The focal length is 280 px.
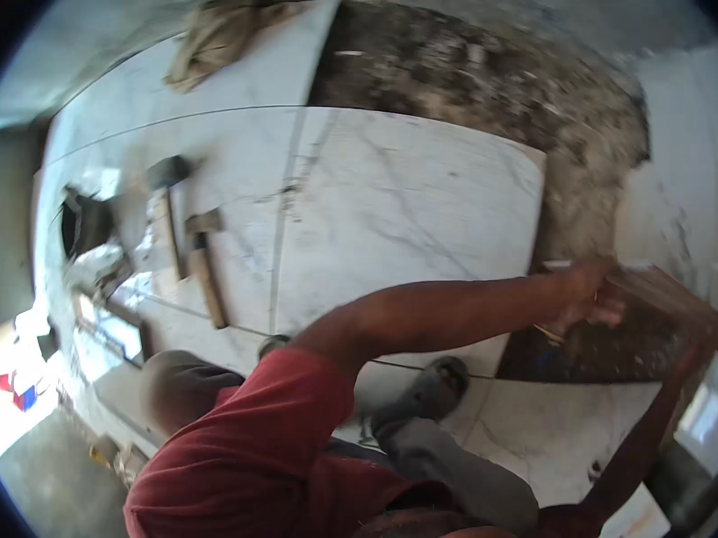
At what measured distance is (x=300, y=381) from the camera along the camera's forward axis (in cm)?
18.8

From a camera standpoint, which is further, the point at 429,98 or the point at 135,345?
the point at 135,345

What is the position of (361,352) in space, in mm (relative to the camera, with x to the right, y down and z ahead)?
(2, 77, 247)

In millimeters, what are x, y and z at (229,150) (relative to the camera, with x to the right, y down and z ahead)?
(-291, -264, 525)

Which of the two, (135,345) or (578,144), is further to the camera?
(135,345)

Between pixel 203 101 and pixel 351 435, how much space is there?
0.909 metres

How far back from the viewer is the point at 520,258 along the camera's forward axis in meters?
0.477

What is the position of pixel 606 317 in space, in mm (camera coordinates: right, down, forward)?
(310, 57, 237)

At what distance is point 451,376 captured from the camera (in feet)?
1.688

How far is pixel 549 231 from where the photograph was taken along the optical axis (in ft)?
1.629

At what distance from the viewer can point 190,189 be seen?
0.551 meters

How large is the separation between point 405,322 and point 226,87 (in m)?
0.671

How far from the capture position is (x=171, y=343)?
2.070 ft

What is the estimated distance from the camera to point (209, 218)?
1.831ft

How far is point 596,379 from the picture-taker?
1.697 ft

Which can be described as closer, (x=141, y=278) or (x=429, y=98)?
(x=429, y=98)

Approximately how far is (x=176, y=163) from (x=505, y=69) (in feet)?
2.656

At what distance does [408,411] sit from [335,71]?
0.749m

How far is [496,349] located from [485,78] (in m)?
0.598

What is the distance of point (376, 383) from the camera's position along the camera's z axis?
0.555m

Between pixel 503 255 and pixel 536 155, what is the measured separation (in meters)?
0.226
